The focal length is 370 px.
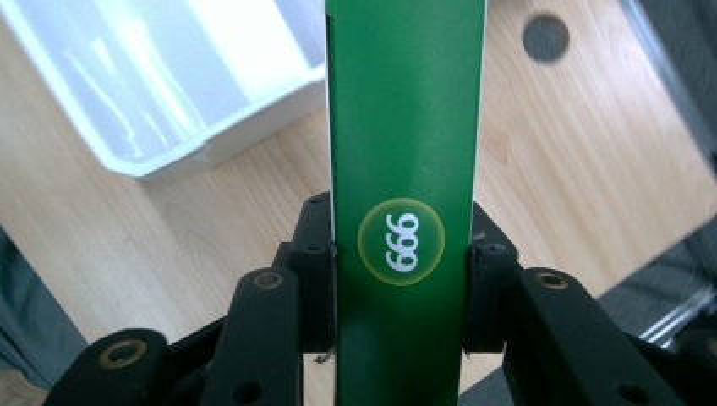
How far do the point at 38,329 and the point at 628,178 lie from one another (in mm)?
629

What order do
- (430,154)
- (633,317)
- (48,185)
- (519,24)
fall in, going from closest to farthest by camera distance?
(430,154) → (48,185) → (519,24) → (633,317)

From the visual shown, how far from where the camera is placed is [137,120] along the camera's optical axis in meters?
0.318

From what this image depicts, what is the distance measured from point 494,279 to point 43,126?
0.390 meters

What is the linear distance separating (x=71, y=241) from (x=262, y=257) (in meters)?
0.165

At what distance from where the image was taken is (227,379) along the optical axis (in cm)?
4.9

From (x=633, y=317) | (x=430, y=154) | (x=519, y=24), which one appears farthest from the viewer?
(x=633, y=317)

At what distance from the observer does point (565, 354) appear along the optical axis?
5.3cm

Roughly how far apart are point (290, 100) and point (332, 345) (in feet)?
0.592

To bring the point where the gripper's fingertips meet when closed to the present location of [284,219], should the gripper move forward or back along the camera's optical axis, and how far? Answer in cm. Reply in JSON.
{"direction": "forward", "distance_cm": 22.4}

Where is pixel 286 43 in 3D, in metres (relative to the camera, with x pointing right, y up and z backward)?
(-0.064, 0.143, -0.330)

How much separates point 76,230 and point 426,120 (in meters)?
0.359

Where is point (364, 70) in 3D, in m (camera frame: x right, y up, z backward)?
(0.001, 0.026, -0.071)

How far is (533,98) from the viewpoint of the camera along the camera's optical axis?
0.357 meters

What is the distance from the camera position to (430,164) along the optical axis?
0.245 ft

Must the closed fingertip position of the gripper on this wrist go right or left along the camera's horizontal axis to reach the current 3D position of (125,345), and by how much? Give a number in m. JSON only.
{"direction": "left", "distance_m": 0.046}

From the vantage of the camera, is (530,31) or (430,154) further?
(530,31)

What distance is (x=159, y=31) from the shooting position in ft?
1.047

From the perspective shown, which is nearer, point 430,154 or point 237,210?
point 430,154

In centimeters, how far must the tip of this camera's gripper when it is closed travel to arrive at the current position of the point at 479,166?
26.7

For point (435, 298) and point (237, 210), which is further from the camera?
point (237, 210)

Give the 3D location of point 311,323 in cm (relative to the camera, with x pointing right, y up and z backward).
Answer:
(-1.0, -2.6, -8.0)

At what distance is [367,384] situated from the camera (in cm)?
8.6

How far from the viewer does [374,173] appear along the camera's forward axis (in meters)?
0.076

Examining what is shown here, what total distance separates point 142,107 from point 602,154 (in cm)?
43.7

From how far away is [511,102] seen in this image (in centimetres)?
35.4

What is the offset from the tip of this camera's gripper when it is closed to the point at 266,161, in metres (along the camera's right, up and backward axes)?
(-0.092, 0.044, -0.221)
